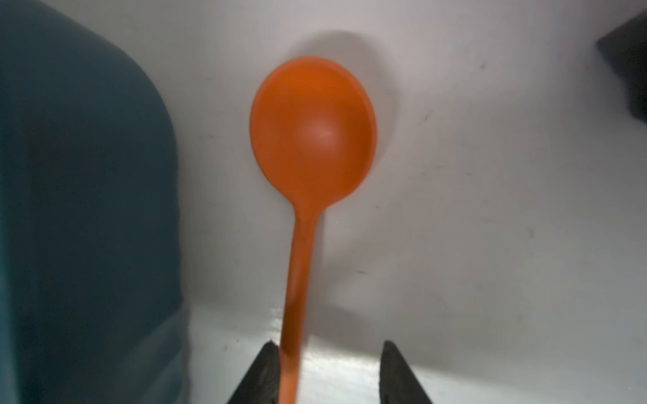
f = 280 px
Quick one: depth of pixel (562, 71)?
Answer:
8.7 cm.
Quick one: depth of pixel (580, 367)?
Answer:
10.0 cm.
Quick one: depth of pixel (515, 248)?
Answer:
9.6 cm.
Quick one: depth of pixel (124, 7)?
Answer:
9.5 cm.
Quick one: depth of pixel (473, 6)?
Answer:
8.7 cm.
